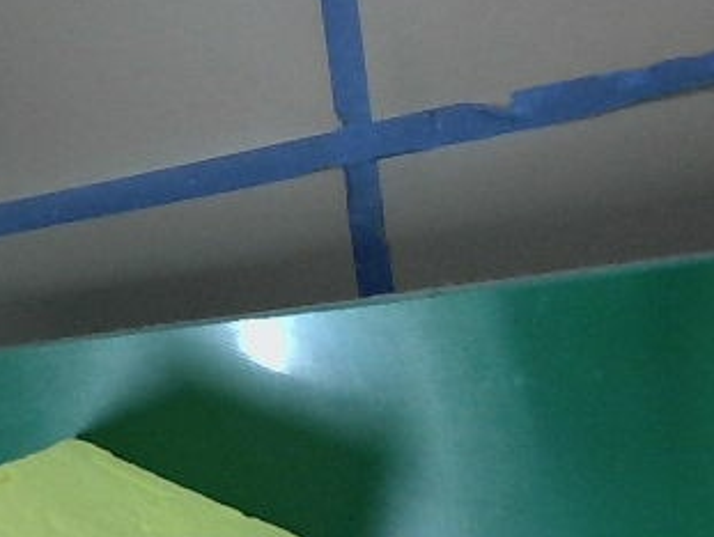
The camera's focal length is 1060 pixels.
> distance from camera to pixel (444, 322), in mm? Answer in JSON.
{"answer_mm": 206}
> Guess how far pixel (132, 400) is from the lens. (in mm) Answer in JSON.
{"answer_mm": 232}
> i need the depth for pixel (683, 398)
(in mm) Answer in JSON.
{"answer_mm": 191}
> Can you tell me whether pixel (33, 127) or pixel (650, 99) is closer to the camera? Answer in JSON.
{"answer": "pixel (650, 99)"}
